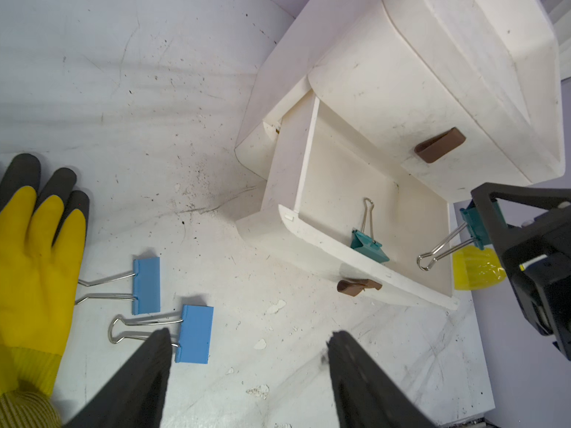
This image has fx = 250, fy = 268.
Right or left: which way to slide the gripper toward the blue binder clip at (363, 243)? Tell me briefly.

Looks like right.

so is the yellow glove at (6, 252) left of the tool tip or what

yes

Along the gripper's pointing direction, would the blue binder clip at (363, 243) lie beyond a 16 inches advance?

no

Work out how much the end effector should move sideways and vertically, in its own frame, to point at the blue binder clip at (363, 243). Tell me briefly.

Shift 5.4 inches to the right and 3.7 inches down.

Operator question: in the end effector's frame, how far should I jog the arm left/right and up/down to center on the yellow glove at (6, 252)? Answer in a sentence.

Move the gripper 7.7 inches to the left and 1.2 inches down.

